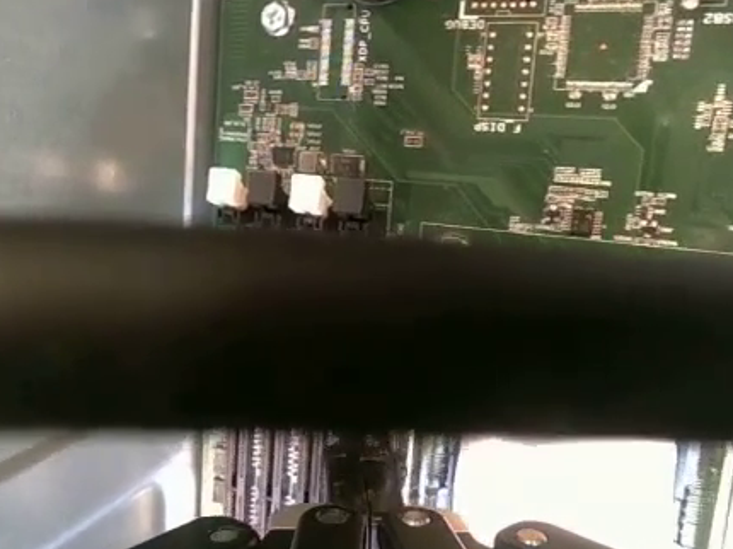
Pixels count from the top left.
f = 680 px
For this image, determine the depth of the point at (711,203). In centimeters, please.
It's 13.6 centimeters away.
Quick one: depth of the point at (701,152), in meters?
It's about 0.135 meters away.
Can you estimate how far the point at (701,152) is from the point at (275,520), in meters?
About 0.113 meters apart.
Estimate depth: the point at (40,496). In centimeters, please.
The camera is 12.8 centimeters from the point at (40,496).
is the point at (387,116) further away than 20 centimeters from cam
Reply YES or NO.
NO
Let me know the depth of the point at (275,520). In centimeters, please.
The camera is 14.1 centimeters from the point at (275,520).
